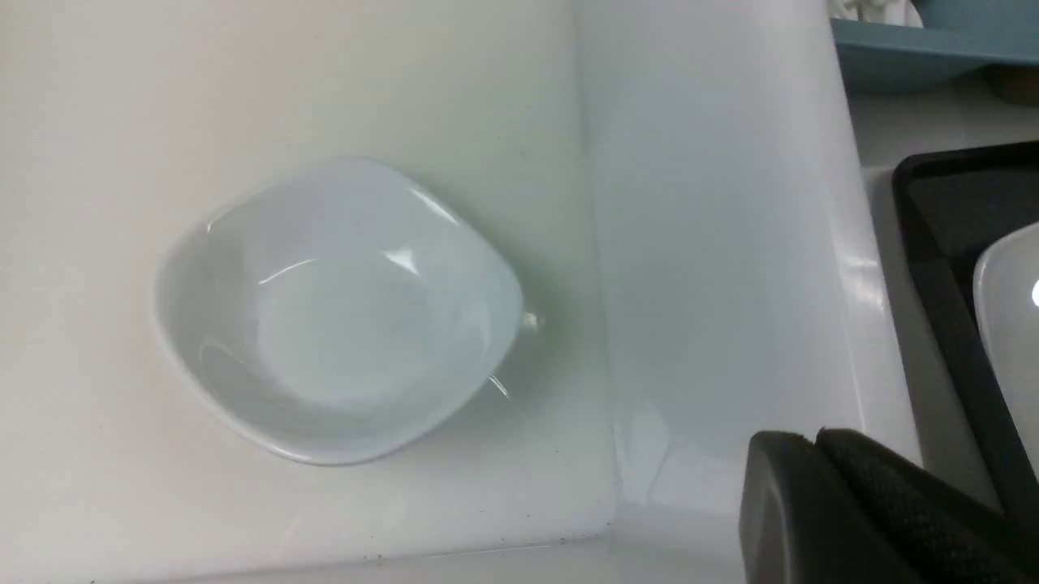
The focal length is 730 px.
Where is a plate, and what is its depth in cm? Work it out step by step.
Location: (341, 297)
Edge pixels: (205, 402), (464, 223)
Span in pixels = sqrt((464 - 205)**2 + (402 - 223)**2) = 315 px
True span ~ 13.6 cm
Distance = focal length * true span / span in pixels = 730 * 13.6 / 315 = 31.5 cm
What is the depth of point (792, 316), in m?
0.235
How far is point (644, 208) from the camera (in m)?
0.319
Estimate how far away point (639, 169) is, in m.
0.325
